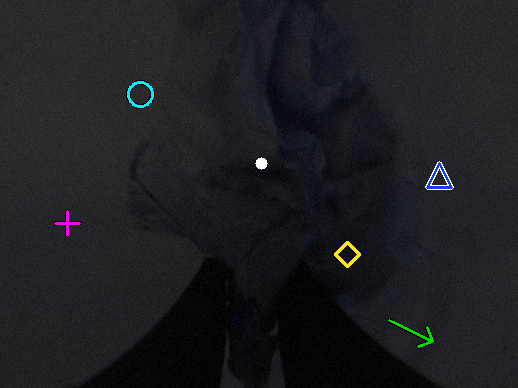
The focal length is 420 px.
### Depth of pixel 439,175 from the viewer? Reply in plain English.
In this image, the depth of pixel 439,175 is roughly 14.8 centimeters.

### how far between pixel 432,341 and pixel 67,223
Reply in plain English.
The real-world distance between pixel 432,341 and pixel 67,223 is approximately 13.2 centimeters.

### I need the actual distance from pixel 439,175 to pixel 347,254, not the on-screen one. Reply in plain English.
As the crow flies, pixel 439,175 to pixel 347,254 is 4.4 centimeters.

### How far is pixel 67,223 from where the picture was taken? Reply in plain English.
The range from the camera to pixel 67,223 is 13.5 centimeters.

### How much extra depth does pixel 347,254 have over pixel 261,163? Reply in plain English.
Along the optical axis, pixel 347,254 lies beyond pixel 261,163 by 3.0 centimeters.

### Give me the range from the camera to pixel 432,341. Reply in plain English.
Pixel 432,341 appears at a camera distance of 15.5 centimeters.

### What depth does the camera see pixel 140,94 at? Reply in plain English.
Along the camera's viewing axis, pixel 140,94 is 13.3 centimeters out.

